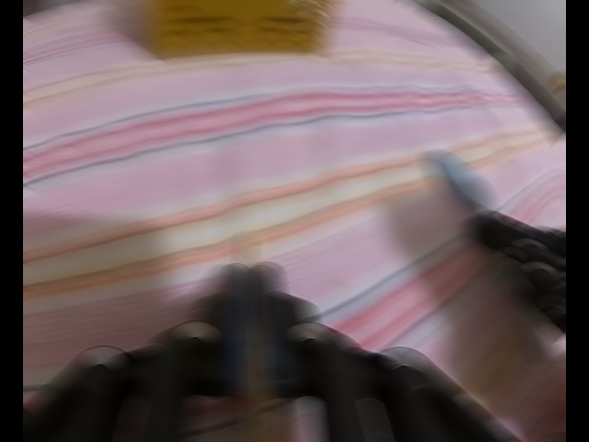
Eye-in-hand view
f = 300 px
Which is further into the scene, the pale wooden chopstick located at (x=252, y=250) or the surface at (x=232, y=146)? The surface at (x=232, y=146)
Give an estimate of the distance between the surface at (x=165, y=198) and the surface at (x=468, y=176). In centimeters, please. 21cm
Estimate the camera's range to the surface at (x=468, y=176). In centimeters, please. 20cm
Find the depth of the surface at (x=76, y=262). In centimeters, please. 11cm
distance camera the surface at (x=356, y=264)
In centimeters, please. 14cm
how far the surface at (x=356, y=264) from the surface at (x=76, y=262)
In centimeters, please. 13cm
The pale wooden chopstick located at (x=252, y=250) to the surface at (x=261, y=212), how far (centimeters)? 2cm
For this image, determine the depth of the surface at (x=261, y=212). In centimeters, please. 14cm
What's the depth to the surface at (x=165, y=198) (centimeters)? 13cm
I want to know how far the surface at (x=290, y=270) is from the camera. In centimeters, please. 13cm
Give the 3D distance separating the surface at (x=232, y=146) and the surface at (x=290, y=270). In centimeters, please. 8cm
